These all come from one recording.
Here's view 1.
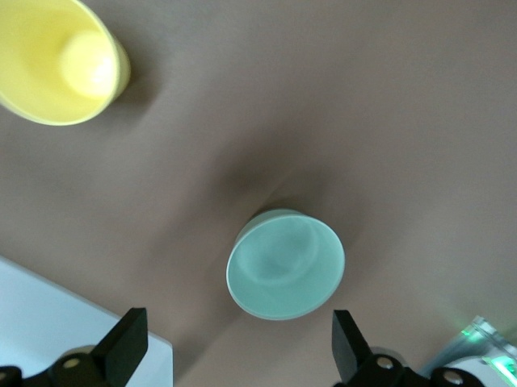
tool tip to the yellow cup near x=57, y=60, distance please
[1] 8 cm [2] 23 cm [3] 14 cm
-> 2
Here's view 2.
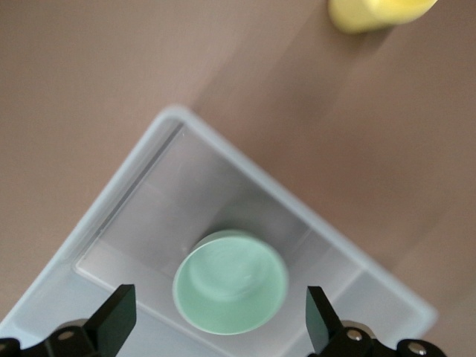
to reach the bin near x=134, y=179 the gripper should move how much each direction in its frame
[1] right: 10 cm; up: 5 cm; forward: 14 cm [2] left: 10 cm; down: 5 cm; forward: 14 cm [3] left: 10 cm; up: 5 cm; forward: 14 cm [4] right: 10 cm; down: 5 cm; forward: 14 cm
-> 3
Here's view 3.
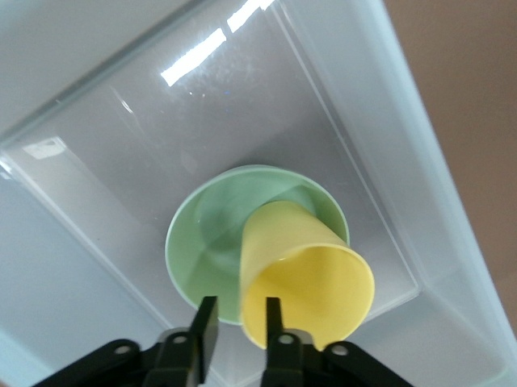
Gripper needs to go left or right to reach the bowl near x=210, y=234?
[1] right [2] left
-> 2
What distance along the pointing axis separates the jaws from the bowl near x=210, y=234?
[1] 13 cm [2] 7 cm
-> 2
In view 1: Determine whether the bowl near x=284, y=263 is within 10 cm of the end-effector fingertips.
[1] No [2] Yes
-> 1
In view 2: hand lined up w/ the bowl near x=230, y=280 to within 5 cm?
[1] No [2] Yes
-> 1
